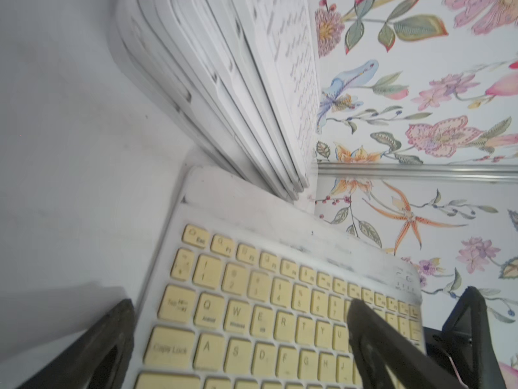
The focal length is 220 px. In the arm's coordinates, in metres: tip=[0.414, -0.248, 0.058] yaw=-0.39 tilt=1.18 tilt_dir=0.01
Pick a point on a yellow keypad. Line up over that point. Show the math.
Yellow keypad: at (196, 237)
Going straight down, the gripper lands at: (183, 295)
Gap right in the image: about 0.013 m
Gap up in the image: about 0.024 m
Image right, in the arm's axes = (cos(yaw), sin(yaw)) = (cos(-0.39), sin(-0.39)) = (0.925, -0.380)
Image up, in the arm's axes = (-sin(yaw), cos(yaw)) = (0.380, 0.925)
Move = gap right * image right + gap up * image up = 0.013 * (0.925, -0.380) + 0.024 * (0.380, 0.925) = (0.021, 0.017) m
Goal = tip + move = (0.414, -0.248) + (0.021, 0.017) = (0.435, -0.231) m
Length of the move = sqrt(0.021^2 + 0.017^2) = 0.027 m
Lined up before the move (within 0.02 m)? 0.027 >= 0.02, so no
